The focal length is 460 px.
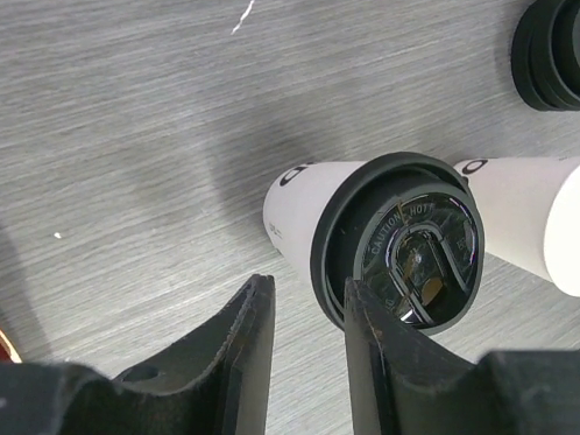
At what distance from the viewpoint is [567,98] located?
32.3 centimetres

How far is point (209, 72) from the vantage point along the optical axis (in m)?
0.264

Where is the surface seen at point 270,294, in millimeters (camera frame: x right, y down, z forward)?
(-5, 22, 129)

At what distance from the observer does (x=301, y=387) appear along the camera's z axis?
329mm

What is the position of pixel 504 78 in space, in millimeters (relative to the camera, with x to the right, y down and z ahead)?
(168, -108, 348)

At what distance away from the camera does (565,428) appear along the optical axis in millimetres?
30

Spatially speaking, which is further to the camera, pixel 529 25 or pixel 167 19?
pixel 529 25

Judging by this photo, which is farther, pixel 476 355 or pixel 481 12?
pixel 476 355

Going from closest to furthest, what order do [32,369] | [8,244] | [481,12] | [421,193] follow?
[32,369] → [421,193] → [8,244] → [481,12]

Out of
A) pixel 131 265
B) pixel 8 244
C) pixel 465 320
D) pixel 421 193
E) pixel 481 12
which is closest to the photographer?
pixel 421 193

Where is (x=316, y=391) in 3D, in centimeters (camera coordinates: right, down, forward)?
(1.9, 12.8, 33.4)

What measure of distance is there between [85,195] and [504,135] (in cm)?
30.7

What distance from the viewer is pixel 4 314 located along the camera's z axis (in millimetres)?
248

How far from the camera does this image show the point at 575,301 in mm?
437

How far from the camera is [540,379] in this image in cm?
3.2

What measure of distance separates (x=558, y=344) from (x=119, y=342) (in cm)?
41.0

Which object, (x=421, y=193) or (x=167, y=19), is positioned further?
(x=167, y=19)

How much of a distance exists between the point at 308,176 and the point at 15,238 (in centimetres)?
15.5

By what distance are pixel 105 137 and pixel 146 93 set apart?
32mm

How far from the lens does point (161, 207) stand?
0.879 feet

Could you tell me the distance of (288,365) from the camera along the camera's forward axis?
12.65 inches

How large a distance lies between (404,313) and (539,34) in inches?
9.71

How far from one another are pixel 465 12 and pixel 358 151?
130 millimetres
